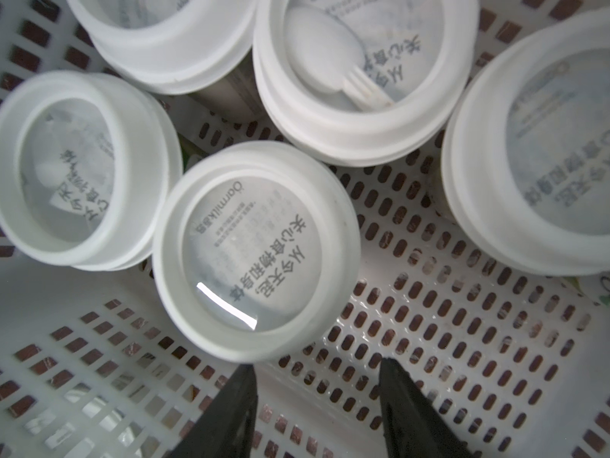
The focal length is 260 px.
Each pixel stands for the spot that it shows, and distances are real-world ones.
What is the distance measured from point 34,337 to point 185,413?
0.084 metres

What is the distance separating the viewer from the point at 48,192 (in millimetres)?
106

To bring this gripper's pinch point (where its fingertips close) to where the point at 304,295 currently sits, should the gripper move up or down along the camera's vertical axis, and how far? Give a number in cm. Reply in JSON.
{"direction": "up", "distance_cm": 2.8}

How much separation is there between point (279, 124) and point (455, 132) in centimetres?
5.7

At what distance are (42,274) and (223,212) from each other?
0.430 ft

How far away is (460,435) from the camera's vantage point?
15.1cm

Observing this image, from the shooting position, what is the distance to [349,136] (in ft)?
0.256

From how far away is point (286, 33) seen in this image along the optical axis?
0.079 m

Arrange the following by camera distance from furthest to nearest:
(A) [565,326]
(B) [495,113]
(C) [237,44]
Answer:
(A) [565,326] → (C) [237,44] → (B) [495,113]

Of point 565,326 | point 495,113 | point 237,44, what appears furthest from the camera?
point 565,326

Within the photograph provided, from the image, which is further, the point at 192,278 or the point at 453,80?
the point at 192,278

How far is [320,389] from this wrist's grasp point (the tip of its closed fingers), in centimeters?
8.6

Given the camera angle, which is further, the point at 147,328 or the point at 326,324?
the point at 147,328

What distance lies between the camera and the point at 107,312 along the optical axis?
0.163 meters

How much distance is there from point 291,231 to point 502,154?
0.066 m

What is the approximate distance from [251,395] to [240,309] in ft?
0.086

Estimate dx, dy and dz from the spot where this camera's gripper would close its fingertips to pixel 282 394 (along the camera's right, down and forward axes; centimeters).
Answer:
(-1.9, 4.9, 7.0)

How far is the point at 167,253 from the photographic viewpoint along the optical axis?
8.9 cm

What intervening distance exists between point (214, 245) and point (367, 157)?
6.1 cm

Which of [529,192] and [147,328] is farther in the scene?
[147,328]

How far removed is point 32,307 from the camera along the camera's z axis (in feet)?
0.469

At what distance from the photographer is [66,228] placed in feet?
0.339

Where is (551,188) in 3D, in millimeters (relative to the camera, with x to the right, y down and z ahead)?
(74, -11, 74)

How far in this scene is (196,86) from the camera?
0.315ft

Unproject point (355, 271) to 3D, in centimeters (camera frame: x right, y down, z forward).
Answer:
(1.7, 1.3, 8.5)

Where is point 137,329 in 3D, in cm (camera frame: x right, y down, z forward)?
(-10.2, 5.7, 16.3)

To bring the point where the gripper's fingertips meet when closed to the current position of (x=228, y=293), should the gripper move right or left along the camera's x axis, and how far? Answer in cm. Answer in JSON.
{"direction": "left", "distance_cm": 3.3}
